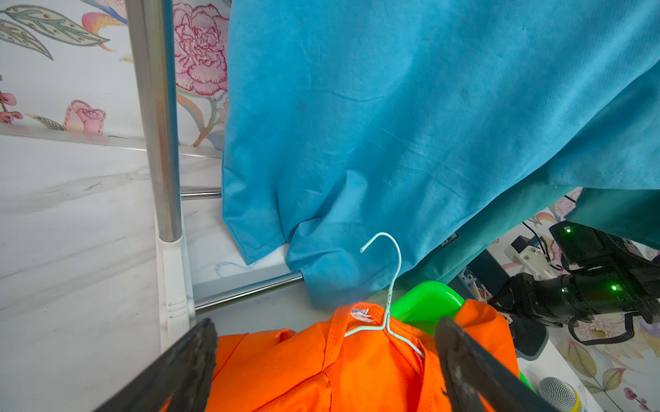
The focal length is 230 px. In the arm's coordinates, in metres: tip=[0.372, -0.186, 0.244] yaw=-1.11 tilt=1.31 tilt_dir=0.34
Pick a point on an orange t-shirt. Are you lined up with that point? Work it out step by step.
Orange t-shirt: pixel (283, 369)
Going straight down, the gripper lands at: (262, 387)
Offset right in the image: about 0.013 m
Offset up in the image: about 0.011 m
Image right, in the arm's axes = (cos(yaw), sin(yaw)) = (cos(-1.11), sin(-1.11)) = (0.445, -0.896)
Image up, in the arm's axes = (-sin(yaw), cos(yaw)) = (0.896, 0.445)
Move = offset right * image right + offset up * image up = 0.013 * (0.445, -0.896) + 0.011 * (0.896, 0.445) = (0.016, -0.007) m
New position = tip + move = (0.372, -0.186) + (0.016, -0.007) = (0.388, -0.193) m
Distance to move = sqrt(0.016^2 + (-0.007)^2) = 0.017 m
Lined up (within 0.02 m)? 0.017 < 0.02, so yes
